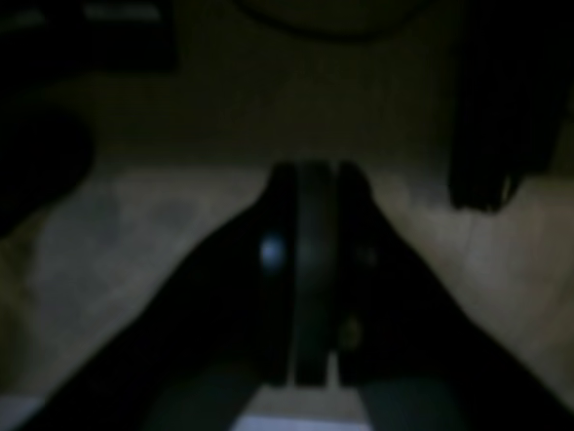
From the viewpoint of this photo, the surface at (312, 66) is 0.483 m away.
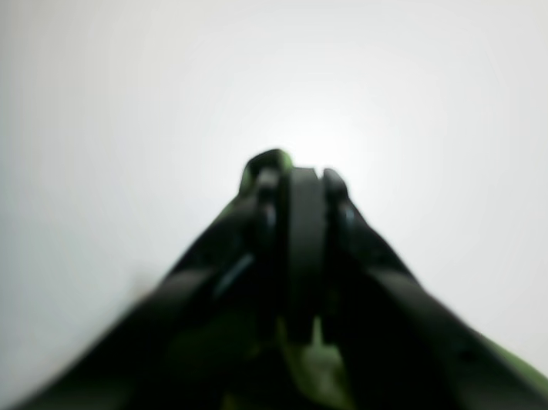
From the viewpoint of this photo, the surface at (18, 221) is 0.182 m away.
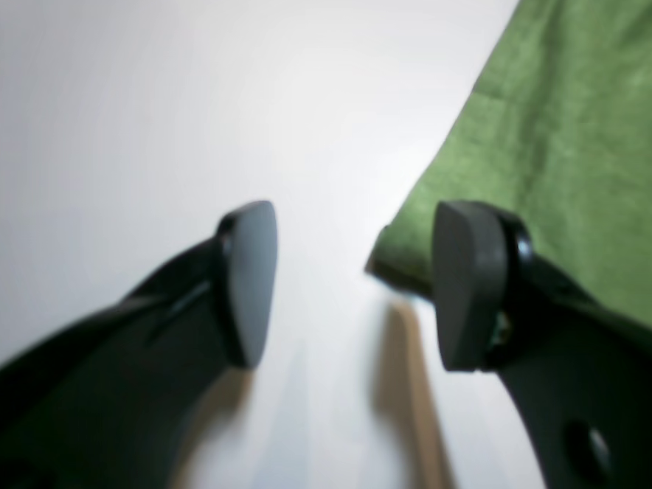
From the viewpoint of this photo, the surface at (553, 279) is 0.074 m away.
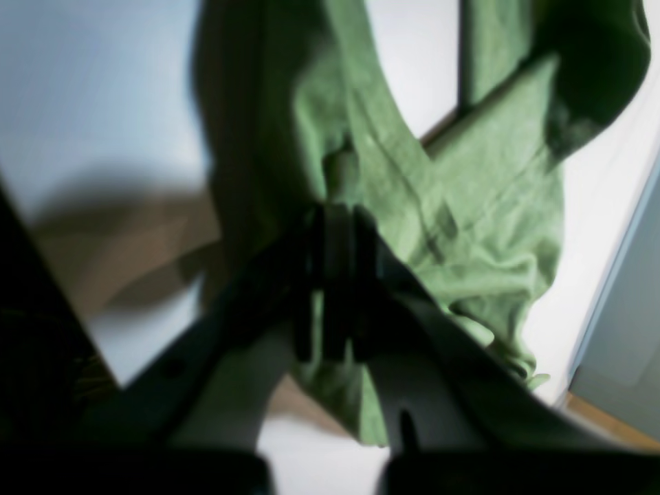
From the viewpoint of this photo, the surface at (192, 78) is 0.109 m away.
